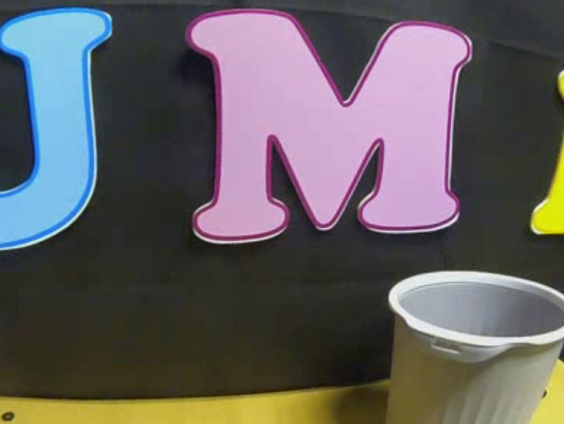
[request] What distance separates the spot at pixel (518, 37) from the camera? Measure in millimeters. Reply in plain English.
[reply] Estimated at 402 millimeters.
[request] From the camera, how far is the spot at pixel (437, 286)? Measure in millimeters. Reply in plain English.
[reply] Estimated at 433 millimeters.
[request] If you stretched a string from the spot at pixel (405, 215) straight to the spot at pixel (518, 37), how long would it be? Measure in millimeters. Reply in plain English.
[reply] It's about 246 millimeters.
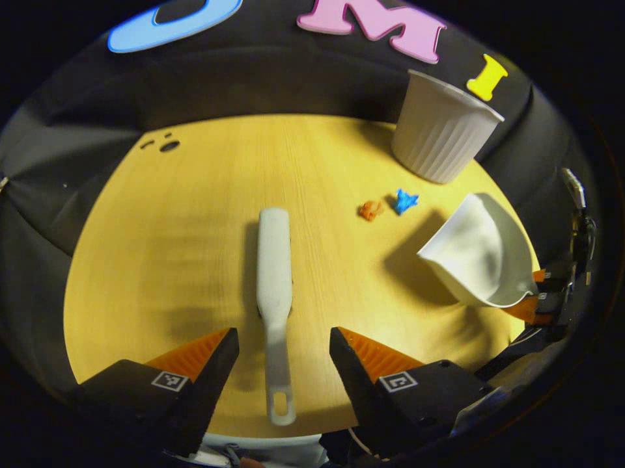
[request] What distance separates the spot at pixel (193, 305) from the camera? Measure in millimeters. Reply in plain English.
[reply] Estimated at 198 millimeters.
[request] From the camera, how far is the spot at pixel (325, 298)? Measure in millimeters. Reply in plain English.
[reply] Estimated at 230 millimeters.
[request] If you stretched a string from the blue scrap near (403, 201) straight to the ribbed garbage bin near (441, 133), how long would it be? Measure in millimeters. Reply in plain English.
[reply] It's about 169 millimeters.
